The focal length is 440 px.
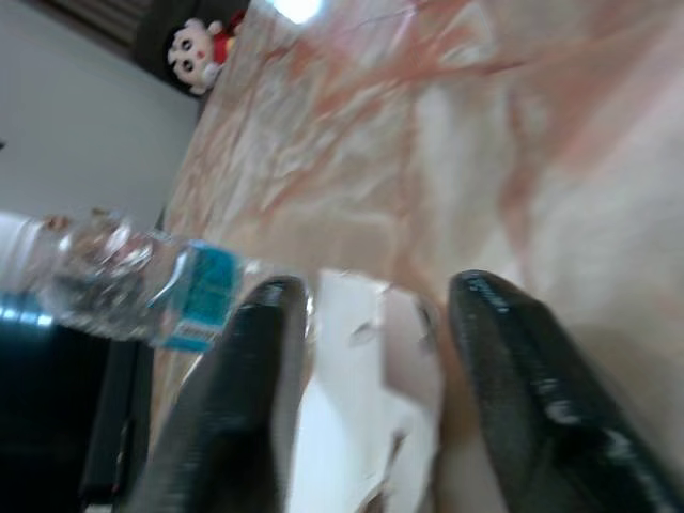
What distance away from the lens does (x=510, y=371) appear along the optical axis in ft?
0.23

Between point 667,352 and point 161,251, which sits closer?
point 667,352

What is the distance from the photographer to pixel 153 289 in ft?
0.62

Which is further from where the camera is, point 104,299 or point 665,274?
point 104,299

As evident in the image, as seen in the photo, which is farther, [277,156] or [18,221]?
[277,156]

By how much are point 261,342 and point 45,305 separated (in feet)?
0.50

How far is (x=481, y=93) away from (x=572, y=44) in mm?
36

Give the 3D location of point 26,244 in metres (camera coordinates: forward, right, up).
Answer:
(0.168, -0.125, 0.004)

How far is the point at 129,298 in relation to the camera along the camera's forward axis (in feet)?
0.61

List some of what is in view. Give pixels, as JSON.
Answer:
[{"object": "paper", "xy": [364, 405]}]

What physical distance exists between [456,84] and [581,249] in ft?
0.33

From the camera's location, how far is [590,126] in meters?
0.12

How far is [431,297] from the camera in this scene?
0.513 feet

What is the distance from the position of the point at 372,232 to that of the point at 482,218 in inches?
2.54

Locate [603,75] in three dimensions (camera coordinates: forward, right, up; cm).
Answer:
(12.6, 7.5, 5.3)

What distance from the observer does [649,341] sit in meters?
0.10

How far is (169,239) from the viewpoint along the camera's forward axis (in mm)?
200

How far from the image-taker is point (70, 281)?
17.6 cm
